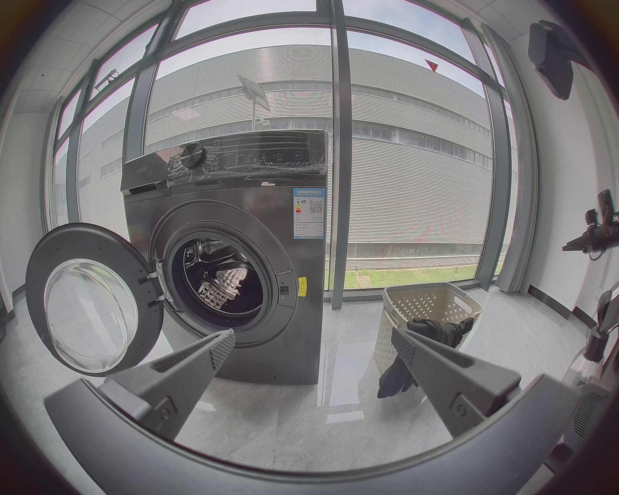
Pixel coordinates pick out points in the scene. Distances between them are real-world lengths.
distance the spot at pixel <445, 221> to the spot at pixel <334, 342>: 1137 millimetres
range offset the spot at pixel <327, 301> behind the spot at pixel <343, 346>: 365 millimetres
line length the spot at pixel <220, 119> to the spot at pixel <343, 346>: 1477 millimetres
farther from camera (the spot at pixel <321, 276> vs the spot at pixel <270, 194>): The spot at pixel <321, 276>
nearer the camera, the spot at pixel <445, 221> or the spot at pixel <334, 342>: The spot at pixel <334, 342>
